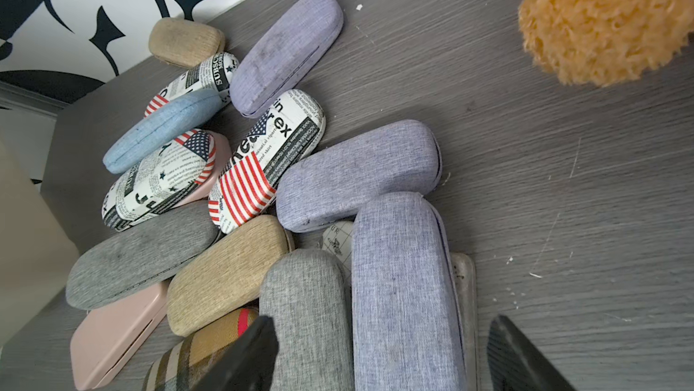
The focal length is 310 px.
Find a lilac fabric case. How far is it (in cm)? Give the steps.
Position in the image: (287, 51)
Endpoints: (264, 34), (306, 72)
Size in the image = sqrt((306 - 264)^2 + (72 - 34)^2) = 57 px
Actual size: about 5.9 cm
Depth = focal length * actual size / size in the image = 310 * 5.9 / 57 = 32.1 cm
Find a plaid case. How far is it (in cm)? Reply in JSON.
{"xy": [183, 366], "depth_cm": 27.9}
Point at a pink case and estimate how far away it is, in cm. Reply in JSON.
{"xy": [115, 328], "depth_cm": 34.2}
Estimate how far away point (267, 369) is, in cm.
8.7
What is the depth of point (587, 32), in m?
0.108
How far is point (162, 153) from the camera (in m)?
0.330
